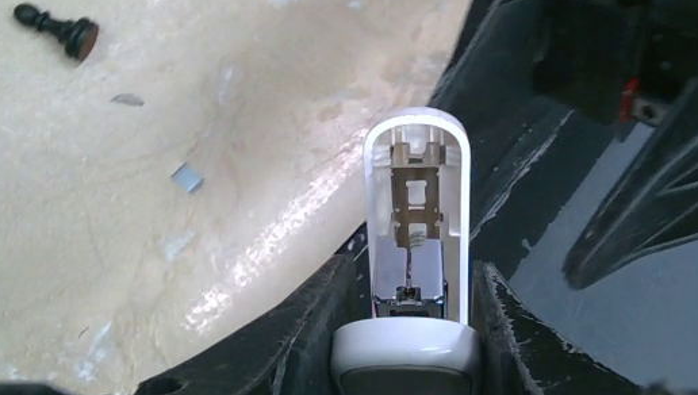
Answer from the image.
Measured from the camera, the closer of point (x=95, y=119) and point (x=640, y=311) is point (x=95, y=119).
Along the camera's viewing axis, point (x=111, y=315) is 313 mm out.
By my estimate, point (x=250, y=292) is 344 mm from the camera.
Point (x=629, y=314) lies at a distance from point (x=95, y=119) of about 436 mm.
The camera sees point (x=629, y=314) at a depth of 486 mm.
